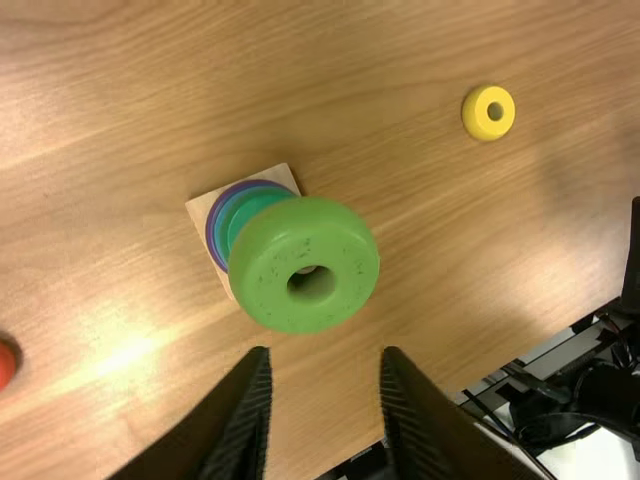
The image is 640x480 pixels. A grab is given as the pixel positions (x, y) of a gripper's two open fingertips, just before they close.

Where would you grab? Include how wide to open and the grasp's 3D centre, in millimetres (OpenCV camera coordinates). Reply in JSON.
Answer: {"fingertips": [[473, 78], [491, 151]], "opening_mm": 70, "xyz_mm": [150, -115, 366]}

